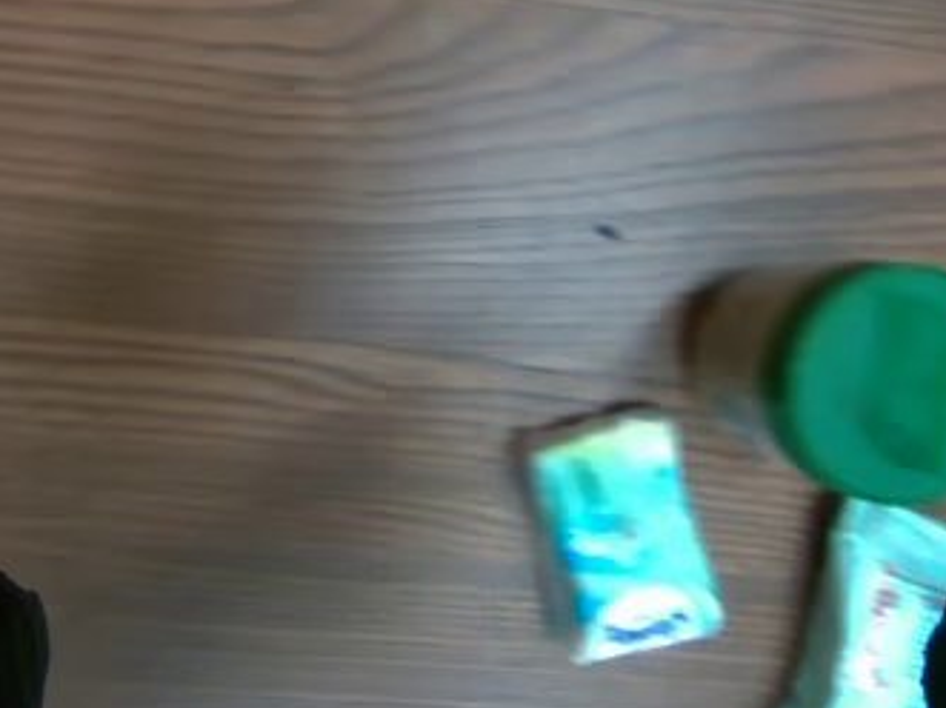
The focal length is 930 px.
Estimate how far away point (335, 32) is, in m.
0.310
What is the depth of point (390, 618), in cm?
31.7
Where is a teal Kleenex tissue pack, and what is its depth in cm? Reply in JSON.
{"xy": [633, 592], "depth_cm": 29.2}
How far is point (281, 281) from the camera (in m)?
0.310
